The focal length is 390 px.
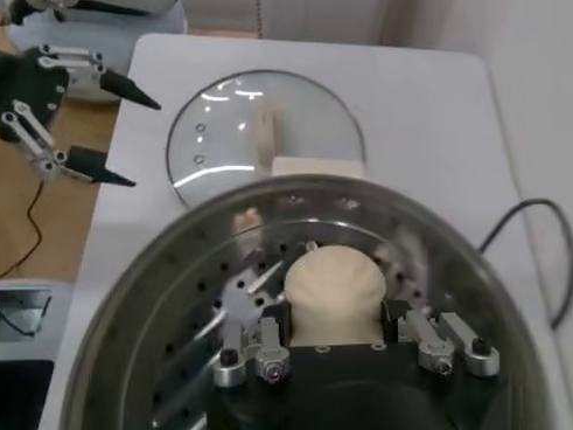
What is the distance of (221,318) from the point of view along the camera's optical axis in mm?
320

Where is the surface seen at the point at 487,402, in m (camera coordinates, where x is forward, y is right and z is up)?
(0.127, 0.070, -0.065)

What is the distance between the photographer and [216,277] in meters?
0.329

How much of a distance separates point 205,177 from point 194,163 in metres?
0.028

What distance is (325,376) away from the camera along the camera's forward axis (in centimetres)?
14.3

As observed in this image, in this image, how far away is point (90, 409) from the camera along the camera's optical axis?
240 millimetres

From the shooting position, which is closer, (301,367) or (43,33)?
(301,367)

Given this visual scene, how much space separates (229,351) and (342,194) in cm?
17.6

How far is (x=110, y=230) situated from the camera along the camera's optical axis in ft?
1.679

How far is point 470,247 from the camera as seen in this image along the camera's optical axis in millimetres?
267

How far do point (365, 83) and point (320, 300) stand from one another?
1.556 ft

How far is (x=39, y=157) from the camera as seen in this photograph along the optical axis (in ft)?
1.072

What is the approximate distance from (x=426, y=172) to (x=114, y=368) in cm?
45.5

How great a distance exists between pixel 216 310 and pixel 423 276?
17.3cm

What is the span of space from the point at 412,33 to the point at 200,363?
1.026 m

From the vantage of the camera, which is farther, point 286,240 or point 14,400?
point 14,400

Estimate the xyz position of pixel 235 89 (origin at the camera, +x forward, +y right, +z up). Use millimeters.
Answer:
(592, -76, 189)

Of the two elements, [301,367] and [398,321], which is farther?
[398,321]

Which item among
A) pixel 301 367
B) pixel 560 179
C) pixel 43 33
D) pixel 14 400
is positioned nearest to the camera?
pixel 301 367

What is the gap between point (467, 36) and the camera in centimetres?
71.5

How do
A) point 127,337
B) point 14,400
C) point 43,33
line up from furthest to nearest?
1. point 43,33
2. point 14,400
3. point 127,337

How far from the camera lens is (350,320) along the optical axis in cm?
22.0

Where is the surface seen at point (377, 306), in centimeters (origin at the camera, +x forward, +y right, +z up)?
(22.5, 5.4, -5.5)
